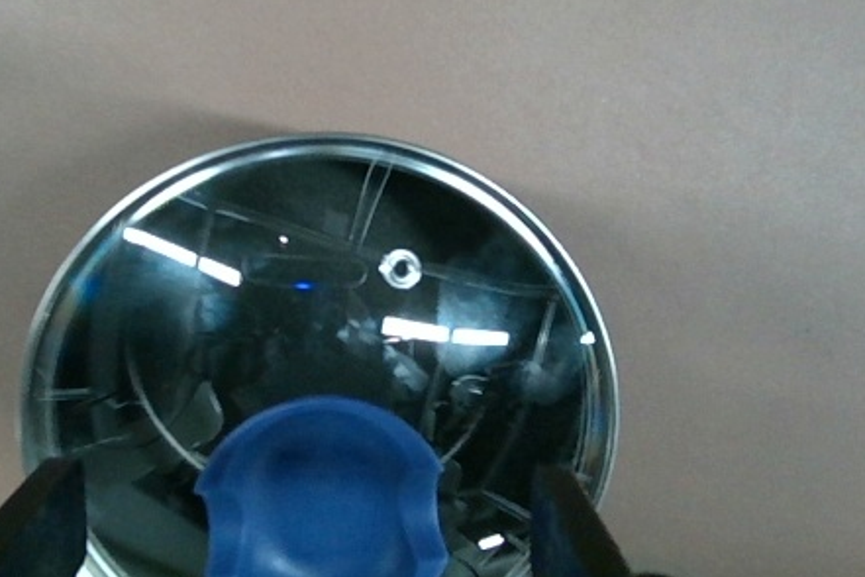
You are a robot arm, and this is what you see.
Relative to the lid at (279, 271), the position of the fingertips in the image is lower.
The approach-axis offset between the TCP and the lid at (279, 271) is 3 inches.
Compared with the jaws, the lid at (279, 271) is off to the left.
